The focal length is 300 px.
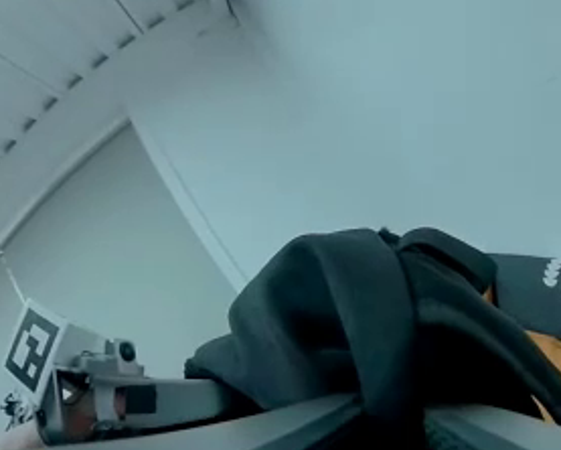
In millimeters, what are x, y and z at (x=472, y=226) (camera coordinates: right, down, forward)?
(584, -4, 819)

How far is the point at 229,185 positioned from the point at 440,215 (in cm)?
155.5

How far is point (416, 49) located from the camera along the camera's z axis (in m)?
0.678

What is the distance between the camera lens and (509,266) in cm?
68.8

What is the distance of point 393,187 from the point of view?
1262mm

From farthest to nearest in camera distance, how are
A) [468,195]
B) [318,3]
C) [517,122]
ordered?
[318,3] > [468,195] > [517,122]

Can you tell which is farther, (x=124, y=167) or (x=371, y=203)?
(x=124, y=167)

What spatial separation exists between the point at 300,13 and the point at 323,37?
200 millimetres

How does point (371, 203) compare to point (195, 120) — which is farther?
point (195, 120)

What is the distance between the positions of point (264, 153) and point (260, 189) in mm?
252

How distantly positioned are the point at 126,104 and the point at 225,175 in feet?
3.355

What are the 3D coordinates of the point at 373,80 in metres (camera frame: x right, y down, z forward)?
(0.287, -0.500, 0.969)

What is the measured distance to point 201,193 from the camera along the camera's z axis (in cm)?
226.6

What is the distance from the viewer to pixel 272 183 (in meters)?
2.168

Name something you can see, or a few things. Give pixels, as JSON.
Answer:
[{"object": "backpack", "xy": [341, 305]}]

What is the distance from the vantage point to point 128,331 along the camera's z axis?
8.119ft

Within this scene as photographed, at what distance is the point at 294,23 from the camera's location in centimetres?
138.2

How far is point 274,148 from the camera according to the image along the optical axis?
7.123ft
